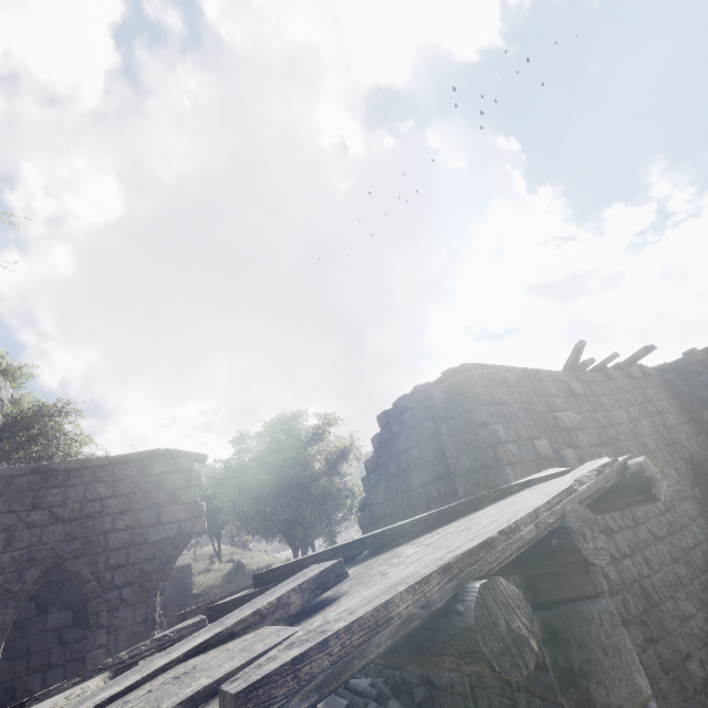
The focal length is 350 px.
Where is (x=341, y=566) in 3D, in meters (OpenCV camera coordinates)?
(-0.08, 1.29, 2.15)

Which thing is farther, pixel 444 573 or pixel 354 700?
pixel 354 700

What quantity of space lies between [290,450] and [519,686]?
48.8ft

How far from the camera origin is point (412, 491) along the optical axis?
864 cm

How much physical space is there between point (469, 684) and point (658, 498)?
6.95m

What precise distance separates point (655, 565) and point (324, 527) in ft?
49.1

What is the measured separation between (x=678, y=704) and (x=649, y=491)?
6.67m

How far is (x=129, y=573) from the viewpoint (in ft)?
28.0

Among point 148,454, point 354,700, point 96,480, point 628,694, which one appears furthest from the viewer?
point 148,454

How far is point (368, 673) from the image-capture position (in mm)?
9969

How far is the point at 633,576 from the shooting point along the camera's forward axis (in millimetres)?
6570

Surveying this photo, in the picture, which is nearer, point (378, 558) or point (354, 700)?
point (378, 558)

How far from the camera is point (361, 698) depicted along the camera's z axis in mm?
7711

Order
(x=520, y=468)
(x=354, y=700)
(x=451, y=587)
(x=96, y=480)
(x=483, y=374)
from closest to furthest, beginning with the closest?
1. (x=451, y=587)
2. (x=520, y=468)
3. (x=483, y=374)
4. (x=354, y=700)
5. (x=96, y=480)

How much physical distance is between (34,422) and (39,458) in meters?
1.89

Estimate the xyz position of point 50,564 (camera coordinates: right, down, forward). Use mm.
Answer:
(-6869, 4767, 8008)

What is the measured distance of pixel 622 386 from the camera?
1044 cm

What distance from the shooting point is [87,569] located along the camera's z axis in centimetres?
826

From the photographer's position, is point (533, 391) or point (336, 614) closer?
point (336, 614)

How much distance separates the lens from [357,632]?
44.1 inches

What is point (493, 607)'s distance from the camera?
1265 mm

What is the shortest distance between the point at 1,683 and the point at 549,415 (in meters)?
14.6

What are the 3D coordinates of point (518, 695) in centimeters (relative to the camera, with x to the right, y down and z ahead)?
(257, 535, 555)
